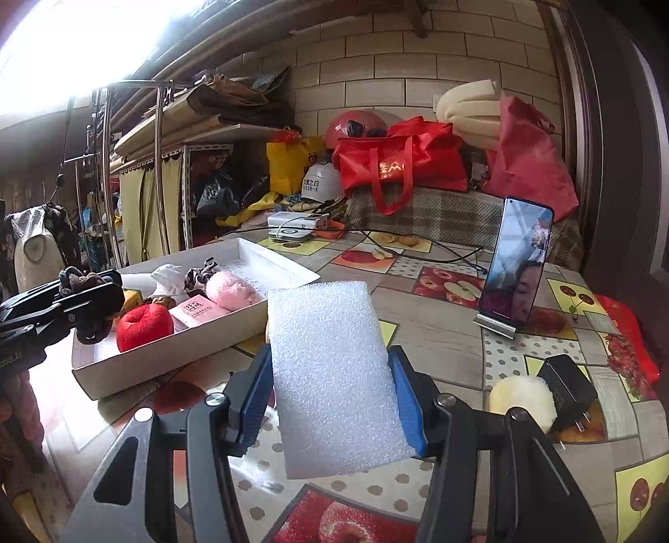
**What is the depth value of the pink fluffy roll?**
25.5 cm

**Is a white foam block in the frame? Yes or no?**
yes

**How far off is the spot at pixel (259, 278) from whoever took this picture?**
39.3 cm

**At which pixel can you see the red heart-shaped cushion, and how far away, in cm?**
I can't spot any red heart-shaped cushion.

